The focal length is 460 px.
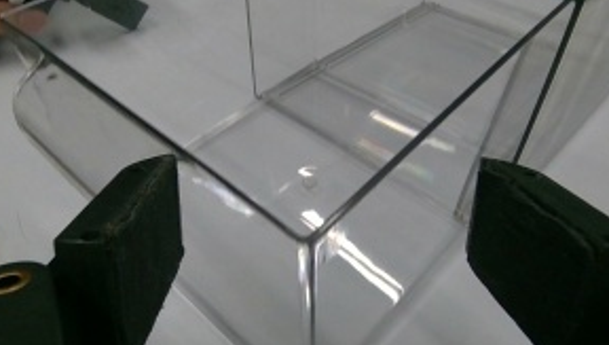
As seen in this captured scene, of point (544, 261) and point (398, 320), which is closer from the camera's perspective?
point (544, 261)

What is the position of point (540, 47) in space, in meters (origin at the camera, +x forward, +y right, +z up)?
(0.139, 0.070, 0.037)

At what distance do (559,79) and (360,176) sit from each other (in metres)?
0.104

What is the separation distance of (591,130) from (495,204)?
8.64 inches

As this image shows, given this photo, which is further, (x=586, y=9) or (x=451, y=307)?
(x=451, y=307)

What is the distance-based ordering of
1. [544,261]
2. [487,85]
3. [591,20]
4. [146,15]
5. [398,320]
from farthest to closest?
[146,15]
[398,320]
[591,20]
[487,85]
[544,261]

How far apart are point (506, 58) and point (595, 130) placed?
17.2 centimetres

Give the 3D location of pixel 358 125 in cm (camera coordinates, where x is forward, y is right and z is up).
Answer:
(26.5, 3.0, 2.7)

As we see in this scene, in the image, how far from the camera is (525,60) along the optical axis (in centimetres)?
13.8

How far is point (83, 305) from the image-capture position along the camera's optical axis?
6.6 centimetres

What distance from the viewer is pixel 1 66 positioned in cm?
31.4

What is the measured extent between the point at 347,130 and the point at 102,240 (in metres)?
0.209

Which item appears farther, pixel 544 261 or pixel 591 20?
pixel 591 20

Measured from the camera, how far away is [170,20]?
8.92 inches

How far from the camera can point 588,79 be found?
20.8cm

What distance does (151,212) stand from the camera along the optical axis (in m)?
0.079

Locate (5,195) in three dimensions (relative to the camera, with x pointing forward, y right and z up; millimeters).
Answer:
(226, -152, -12)

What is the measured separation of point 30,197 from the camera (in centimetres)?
22.6

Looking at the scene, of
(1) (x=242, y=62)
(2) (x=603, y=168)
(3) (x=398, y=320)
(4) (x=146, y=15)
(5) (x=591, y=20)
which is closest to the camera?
(5) (x=591, y=20)

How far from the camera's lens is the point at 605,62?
220 mm

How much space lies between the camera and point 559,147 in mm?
246

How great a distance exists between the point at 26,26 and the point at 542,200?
0.609 feet
